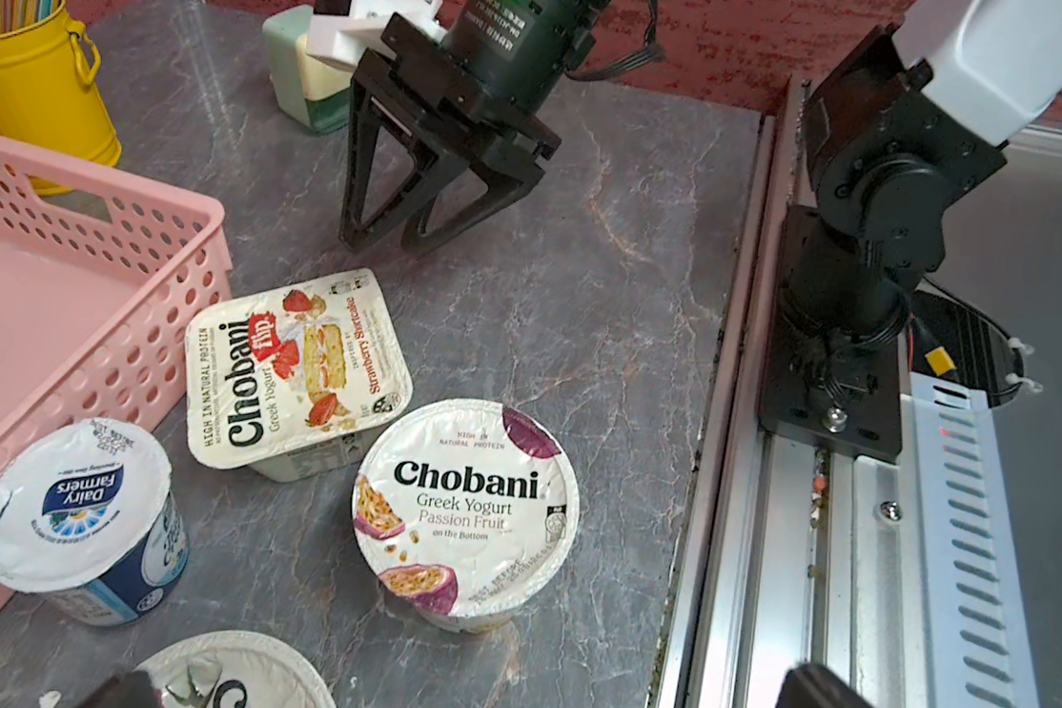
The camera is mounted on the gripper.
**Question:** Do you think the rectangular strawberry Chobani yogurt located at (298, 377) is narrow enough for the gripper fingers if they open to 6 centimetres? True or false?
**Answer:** false

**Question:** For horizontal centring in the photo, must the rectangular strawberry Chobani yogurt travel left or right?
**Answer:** right

